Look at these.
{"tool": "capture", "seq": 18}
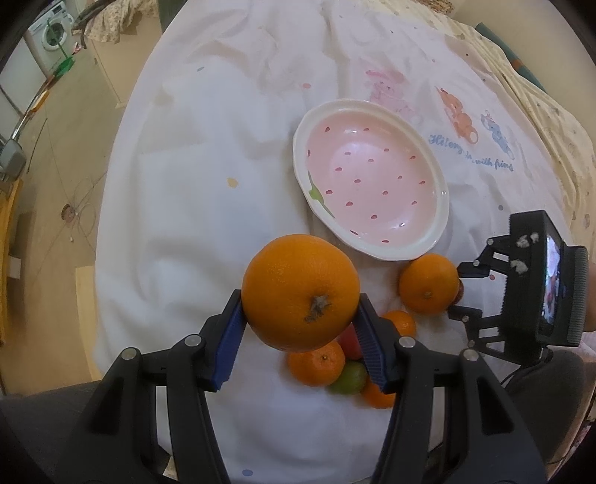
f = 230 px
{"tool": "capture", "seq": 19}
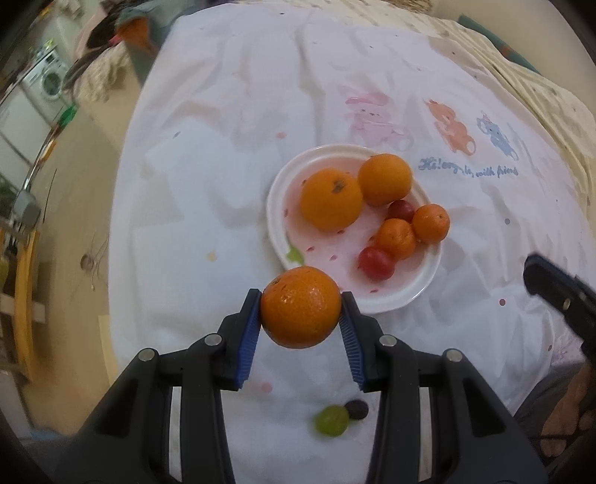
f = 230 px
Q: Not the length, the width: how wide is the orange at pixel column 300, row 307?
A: The orange at pixel column 300, row 307: about 41 mm.
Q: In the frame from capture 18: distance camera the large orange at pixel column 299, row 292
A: Depth: 92 mm.
